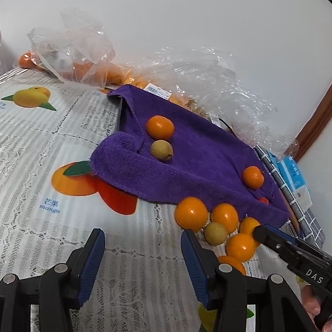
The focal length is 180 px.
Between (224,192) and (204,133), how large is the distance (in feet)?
0.672

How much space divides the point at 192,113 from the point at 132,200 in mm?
247

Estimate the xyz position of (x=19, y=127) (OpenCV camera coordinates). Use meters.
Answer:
(-0.159, -0.048, 0.150)

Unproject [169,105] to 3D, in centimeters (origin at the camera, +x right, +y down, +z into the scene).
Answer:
(0.9, -11.5, 33.1)

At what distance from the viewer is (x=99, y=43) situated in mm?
210

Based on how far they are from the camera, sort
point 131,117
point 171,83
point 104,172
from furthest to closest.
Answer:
point 171,83
point 131,117
point 104,172

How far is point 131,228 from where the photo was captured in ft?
0.466

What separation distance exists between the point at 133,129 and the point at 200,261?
0.191 m

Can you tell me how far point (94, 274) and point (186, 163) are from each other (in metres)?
0.201

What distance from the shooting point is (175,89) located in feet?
1.333

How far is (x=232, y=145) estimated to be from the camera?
39.9cm

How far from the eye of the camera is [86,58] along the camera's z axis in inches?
8.73

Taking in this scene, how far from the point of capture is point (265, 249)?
224 millimetres

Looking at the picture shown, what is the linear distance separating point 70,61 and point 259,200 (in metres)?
0.379

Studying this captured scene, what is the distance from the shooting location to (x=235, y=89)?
473 millimetres

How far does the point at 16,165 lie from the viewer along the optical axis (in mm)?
121

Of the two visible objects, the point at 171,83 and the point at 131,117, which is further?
the point at 171,83

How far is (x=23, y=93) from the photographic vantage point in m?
0.191

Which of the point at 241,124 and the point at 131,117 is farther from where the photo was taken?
the point at 241,124

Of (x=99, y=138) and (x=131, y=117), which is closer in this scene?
(x=99, y=138)

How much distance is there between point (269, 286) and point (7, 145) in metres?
0.226

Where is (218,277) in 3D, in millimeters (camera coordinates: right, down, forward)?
(25, 49, 69)

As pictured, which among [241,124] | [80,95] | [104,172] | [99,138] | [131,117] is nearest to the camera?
[104,172]
